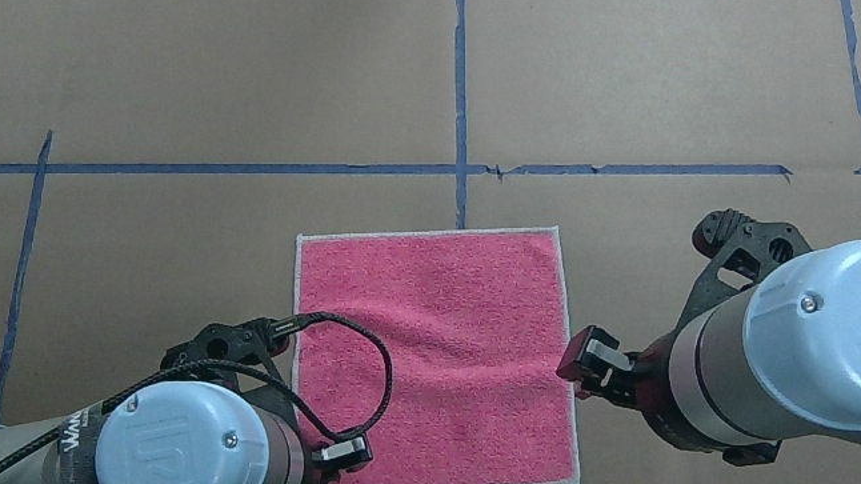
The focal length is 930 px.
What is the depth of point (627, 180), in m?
0.896
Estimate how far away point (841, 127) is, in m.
0.921
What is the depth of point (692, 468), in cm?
79.7
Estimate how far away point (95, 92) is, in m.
0.929
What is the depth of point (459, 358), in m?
0.828
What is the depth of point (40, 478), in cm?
47.4
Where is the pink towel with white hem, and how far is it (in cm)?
(439, 348), 82.9 cm
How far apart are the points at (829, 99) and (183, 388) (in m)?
0.719
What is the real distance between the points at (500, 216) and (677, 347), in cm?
40.4
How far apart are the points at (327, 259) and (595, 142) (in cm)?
28.2
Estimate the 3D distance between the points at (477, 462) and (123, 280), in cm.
36.5
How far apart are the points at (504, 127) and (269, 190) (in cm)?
23.5
